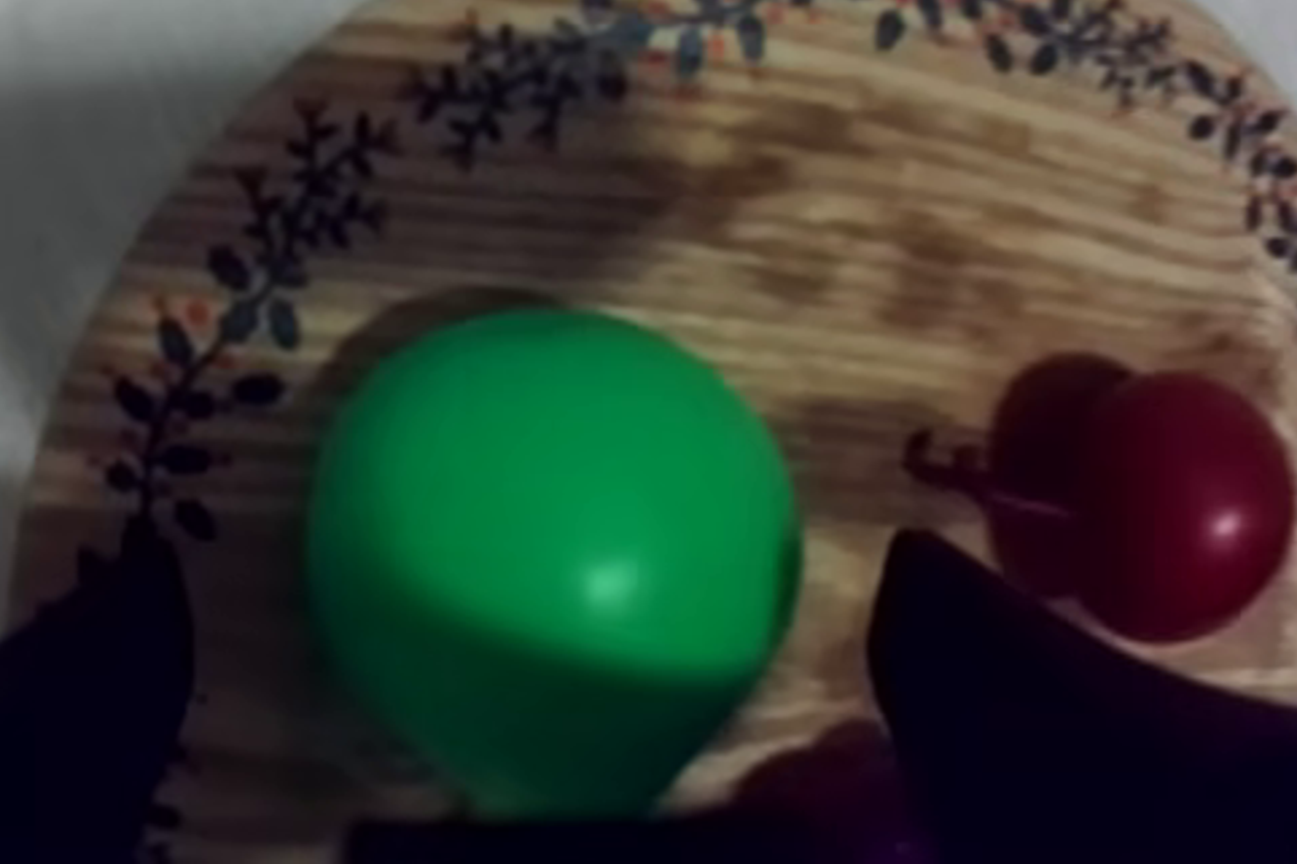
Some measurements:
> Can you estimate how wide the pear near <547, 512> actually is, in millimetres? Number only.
64
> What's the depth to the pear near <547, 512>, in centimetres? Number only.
11.8
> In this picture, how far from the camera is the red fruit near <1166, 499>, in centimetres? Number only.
14.6
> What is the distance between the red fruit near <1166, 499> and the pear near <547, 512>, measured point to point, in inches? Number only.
4.3
